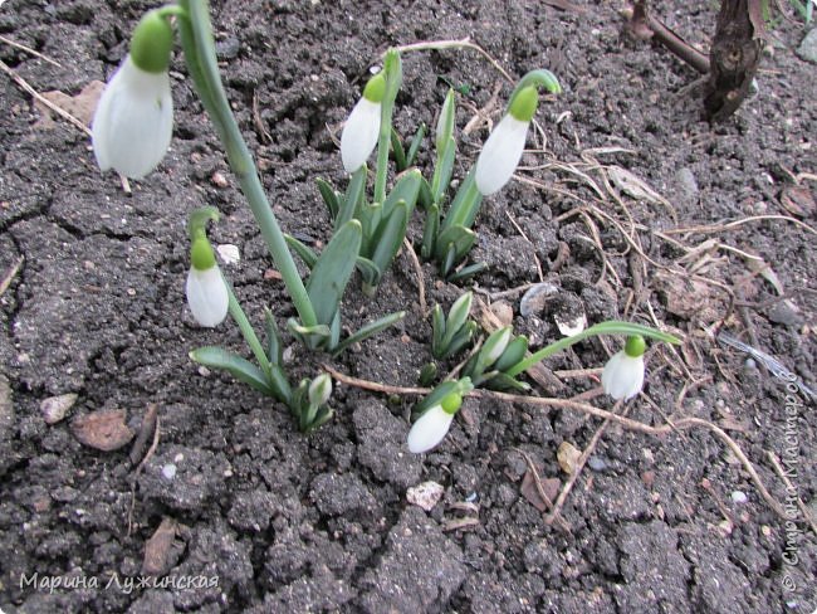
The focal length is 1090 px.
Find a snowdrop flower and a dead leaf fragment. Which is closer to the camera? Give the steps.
Snowdrop flower: at (137, 105), depth: about 19.9 cm
Dead leaf fragment: at (71, 105), depth: about 32.8 cm
Depths: 19.9 < 32.8
Answer: snowdrop flower
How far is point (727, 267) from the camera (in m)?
0.37
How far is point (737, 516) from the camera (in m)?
0.30
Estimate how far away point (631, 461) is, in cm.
30.2
